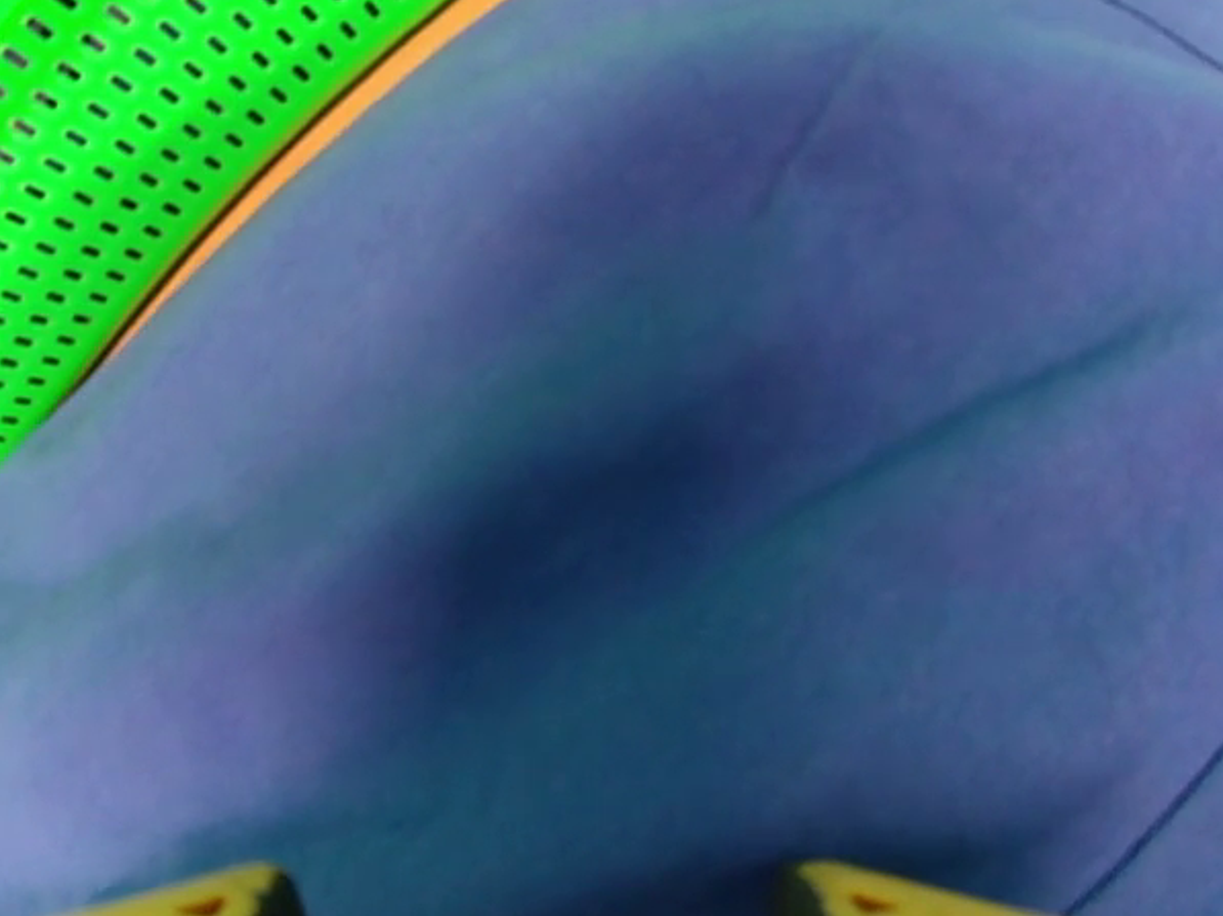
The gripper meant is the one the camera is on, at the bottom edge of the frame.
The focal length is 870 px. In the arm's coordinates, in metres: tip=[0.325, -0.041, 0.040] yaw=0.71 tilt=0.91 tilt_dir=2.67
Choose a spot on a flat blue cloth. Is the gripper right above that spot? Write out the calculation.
Flat blue cloth: pixel (681, 453)
Where the gripper would land: (609, 895)
Error right in the image ≈ 0.011 m
Error up in the image ≈ 0.062 m
Image right, in the arm's axes = (cos(yaw), sin(yaw)) = (cos(0.71), sin(0.71)) = (0.758, 0.652)
Image up, in the arm's axes = (-sin(yaw), cos(yaw)) = (-0.652, 0.758)
Move = error right × image right + error up × image up = 0.011 × (0.758, 0.652) + 0.062 × (-0.652, 0.758) = (-0.032, 0.054) m
Target = tip + move = (0.325, -0.041) + (-0.032, 0.054) = (0.293, 0.013) m
Distance to move = √((-0.032)² + 0.054²) = 0.063 m
Lined up (within 0.02 m)? 0.063 ≥ 0.02, so no
